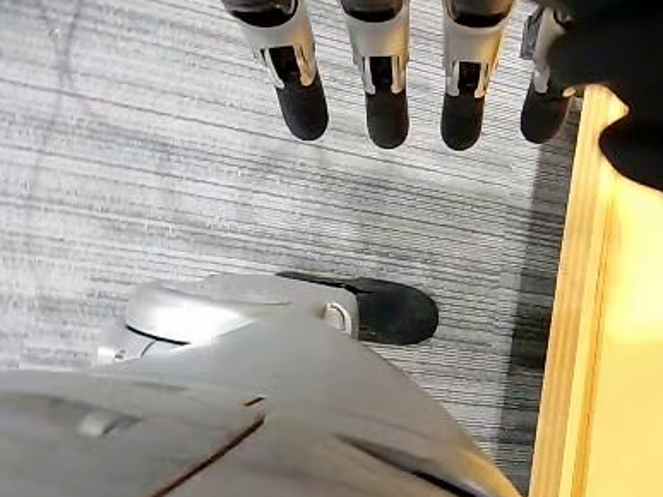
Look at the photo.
The estimated depth of the spot at pixel (242, 206) from the camera is 574mm.
Relative to the camera, the spot at pixel (124, 254) sits at a depth of 571mm.
Between the spot at pixel (7, 326) and the spot at pixel (77, 472), the one closer to the camera is the spot at pixel (77, 472).
The depth of the spot at pixel (531, 335) is 589mm.
